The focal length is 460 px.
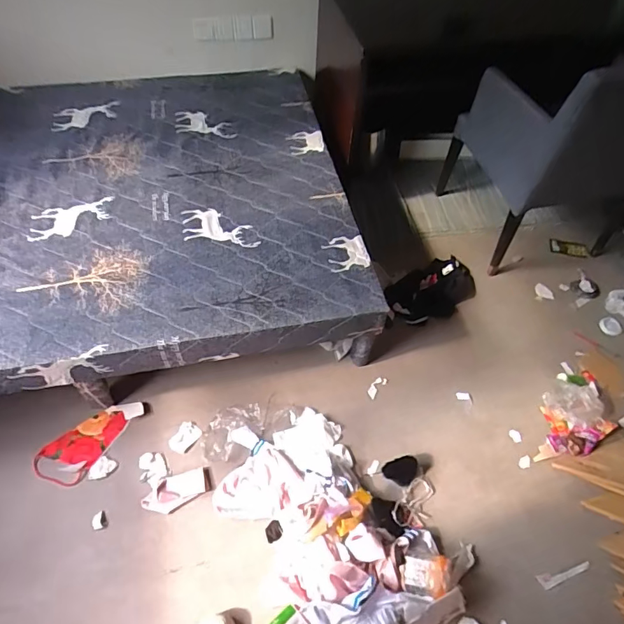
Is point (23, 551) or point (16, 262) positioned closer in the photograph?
point (23, 551)

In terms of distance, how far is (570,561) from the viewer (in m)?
1.370

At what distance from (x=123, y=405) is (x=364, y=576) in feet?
3.131

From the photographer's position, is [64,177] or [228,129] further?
[228,129]

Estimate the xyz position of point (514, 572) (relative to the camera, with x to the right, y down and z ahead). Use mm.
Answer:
(594, 764, 1337)

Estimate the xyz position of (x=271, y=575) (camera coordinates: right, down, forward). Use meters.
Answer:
(-0.113, 0.739, 1.281)

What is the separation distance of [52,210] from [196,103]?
803mm

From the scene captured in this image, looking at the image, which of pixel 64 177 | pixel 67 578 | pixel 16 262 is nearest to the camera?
pixel 67 578

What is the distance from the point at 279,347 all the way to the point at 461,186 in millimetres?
1563

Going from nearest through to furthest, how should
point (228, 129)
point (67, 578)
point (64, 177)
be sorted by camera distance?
point (67, 578) < point (64, 177) < point (228, 129)

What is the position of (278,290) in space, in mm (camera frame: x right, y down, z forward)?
(-108, -69, 1481)

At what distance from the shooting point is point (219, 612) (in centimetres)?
125.8

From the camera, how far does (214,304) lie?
145.2 centimetres

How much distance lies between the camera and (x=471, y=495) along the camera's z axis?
146.5cm

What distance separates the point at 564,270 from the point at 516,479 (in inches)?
42.62

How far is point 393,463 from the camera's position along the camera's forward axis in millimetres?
1481

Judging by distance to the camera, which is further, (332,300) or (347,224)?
(347,224)

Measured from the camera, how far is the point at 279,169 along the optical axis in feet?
6.118

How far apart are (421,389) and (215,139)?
1321 millimetres

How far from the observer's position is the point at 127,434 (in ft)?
5.032

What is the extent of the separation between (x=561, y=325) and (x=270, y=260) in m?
1.287

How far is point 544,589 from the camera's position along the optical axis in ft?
4.317

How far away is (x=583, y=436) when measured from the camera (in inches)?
61.01
